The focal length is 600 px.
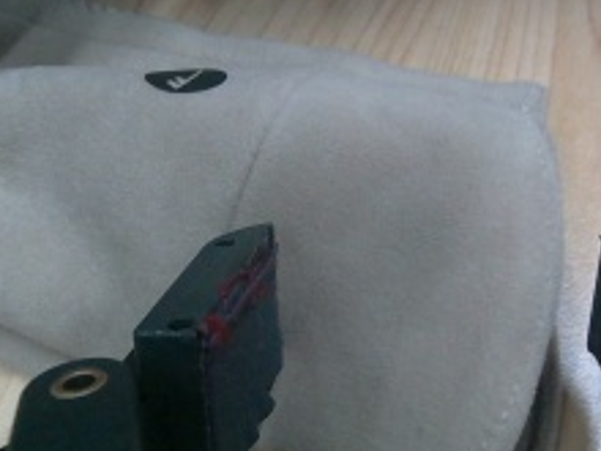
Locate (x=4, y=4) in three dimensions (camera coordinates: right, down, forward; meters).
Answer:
(-0.081, -0.061, 0.179)

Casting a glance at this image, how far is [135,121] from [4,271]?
0.036 meters

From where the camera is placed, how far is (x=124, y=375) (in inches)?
2.61

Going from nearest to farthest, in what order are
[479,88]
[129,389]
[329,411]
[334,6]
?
[129,389]
[329,411]
[479,88]
[334,6]

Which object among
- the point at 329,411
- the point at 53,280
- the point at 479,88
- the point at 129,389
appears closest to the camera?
the point at 129,389

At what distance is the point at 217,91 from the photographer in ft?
0.369

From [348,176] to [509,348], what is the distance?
0.037 m

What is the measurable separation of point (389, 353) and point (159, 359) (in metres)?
0.036

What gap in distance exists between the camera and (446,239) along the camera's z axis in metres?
0.090

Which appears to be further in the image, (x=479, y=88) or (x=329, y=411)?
(x=479, y=88)

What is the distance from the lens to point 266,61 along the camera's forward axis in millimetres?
155

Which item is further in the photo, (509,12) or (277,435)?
(509,12)

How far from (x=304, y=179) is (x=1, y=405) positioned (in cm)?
7.0

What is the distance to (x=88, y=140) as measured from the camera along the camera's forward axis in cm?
11.0

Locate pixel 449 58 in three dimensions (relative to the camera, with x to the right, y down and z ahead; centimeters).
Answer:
(3.9, -4.4, 15.4)

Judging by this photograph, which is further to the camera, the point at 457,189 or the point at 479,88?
the point at 479,88

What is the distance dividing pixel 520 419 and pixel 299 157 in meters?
0.055

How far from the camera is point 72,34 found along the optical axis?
6.82 inches

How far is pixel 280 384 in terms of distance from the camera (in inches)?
3.71

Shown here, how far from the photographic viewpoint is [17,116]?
0.368ft

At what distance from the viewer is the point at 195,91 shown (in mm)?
113

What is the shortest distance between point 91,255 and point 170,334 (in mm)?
49

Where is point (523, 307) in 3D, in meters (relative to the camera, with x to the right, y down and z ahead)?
(0.033, 0.012, 0.085)
